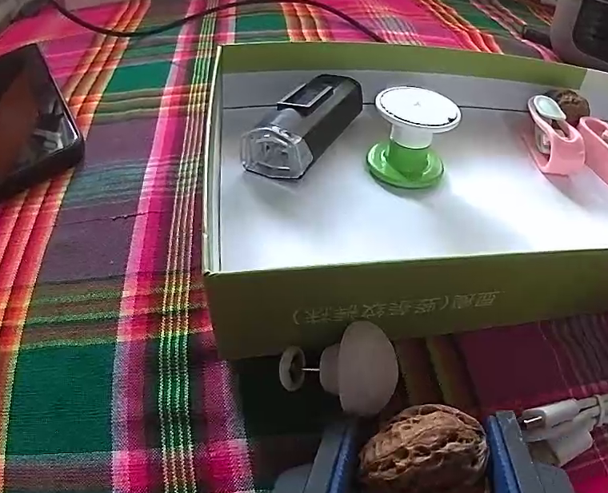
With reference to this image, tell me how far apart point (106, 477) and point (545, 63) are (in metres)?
0.275

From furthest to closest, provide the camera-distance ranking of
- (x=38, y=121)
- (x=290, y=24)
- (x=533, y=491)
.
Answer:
(x=290, y=24)
(x=38, y=121)
(x=533, y=491)

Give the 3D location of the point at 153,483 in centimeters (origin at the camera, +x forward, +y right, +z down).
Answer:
(11.6, -4.3, 6.0)

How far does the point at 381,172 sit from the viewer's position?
7.80 inches

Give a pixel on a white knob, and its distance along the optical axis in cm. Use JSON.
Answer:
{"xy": [363, 370], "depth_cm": 11.9}

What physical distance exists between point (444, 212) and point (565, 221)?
56 millimetres

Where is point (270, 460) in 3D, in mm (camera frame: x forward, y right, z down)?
(122, -11, 56)

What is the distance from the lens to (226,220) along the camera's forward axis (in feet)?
0.592

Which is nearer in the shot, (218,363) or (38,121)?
(218,363)

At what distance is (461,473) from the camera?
9.6cm

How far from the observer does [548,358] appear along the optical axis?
14.3 cm

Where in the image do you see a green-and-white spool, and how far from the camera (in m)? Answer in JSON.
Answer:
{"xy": [411, 138], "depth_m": 0.187}

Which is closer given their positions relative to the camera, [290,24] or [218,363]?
[218,363]

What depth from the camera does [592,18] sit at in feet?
0.980

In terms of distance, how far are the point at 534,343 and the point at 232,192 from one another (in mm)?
125

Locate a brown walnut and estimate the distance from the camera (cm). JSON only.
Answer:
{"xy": [424, 465], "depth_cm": 9.7}

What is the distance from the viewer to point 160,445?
124mm

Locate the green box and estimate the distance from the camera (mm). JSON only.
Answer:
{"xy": [500, 303], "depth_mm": 139}

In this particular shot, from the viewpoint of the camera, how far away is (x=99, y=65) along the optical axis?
28.7 cm

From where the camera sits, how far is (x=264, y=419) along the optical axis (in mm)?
130

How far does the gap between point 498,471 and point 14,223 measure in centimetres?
20.0

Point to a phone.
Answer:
(4, 127)

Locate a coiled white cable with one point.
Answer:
(589, 411)
